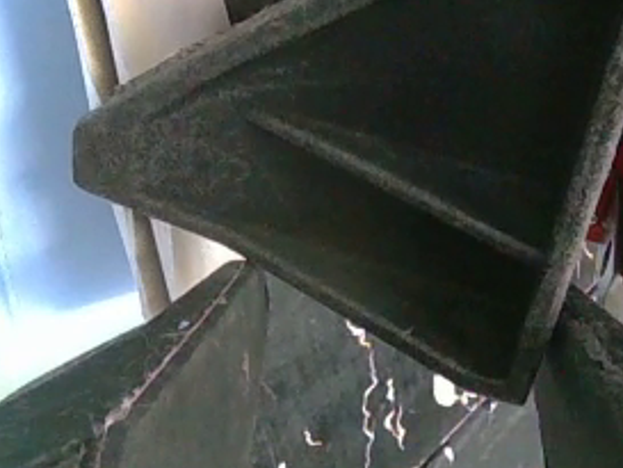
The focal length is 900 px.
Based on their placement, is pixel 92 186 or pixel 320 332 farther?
pixel 320 332

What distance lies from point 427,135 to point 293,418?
5.74 inches

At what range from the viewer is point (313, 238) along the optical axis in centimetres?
13.6

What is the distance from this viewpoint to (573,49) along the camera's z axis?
0.104 m

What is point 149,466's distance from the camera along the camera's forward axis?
89 mm

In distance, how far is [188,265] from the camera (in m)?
0.166

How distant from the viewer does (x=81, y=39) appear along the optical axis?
154 millimetres

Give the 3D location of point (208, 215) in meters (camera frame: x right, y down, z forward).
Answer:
(-0.016, -0.003, 0.141)

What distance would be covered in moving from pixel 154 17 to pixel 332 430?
0.465ft

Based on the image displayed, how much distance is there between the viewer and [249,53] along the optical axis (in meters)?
0.122

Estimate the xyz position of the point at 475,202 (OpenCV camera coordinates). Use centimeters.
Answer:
(2.2, -0.4, 11.6)

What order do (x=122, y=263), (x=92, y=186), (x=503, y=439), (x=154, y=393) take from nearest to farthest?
1. (x=154, y=393)
2. (x=92, y=186)
3. (x=122, y=263)
4. (x=503, y=439)

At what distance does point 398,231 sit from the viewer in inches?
5.07

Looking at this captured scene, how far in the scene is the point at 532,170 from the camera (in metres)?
0.113

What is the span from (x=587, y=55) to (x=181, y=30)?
87mm

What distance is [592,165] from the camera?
100mm

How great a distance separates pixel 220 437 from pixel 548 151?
0.184 ft

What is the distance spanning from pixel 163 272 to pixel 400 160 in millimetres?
58

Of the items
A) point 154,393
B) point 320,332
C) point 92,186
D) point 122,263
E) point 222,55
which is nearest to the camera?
point 154,393

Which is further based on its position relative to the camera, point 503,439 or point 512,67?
point 503,439

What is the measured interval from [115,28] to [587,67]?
0.084 m

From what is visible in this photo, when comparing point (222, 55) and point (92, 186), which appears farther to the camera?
point (92, 186)

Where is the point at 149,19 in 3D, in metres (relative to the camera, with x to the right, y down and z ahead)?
(-0.028, -0.038, 0.160)
